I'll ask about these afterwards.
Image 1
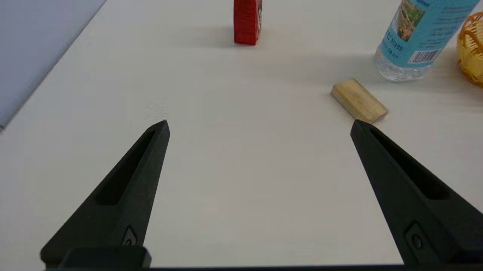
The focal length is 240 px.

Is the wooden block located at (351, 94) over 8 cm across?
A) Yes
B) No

B) No

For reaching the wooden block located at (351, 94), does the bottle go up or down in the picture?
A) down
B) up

A) down

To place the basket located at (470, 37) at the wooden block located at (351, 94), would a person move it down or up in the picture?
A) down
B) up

A) down

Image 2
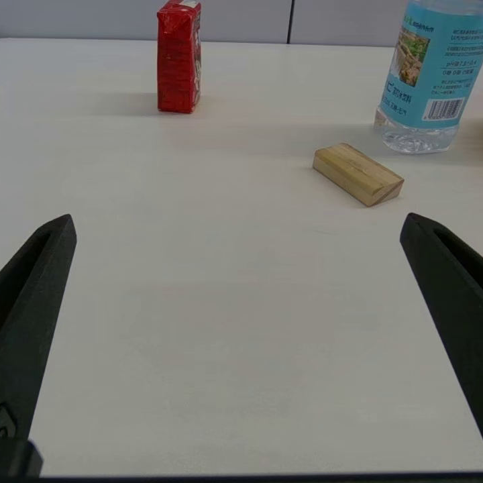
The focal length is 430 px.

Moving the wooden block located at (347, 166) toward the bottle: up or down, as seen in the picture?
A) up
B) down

A) up

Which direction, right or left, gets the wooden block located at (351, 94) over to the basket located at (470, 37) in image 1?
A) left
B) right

B) right

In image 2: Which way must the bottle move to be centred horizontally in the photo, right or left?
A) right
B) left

B) left

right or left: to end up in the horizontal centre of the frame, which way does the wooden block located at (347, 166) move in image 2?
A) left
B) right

A) left

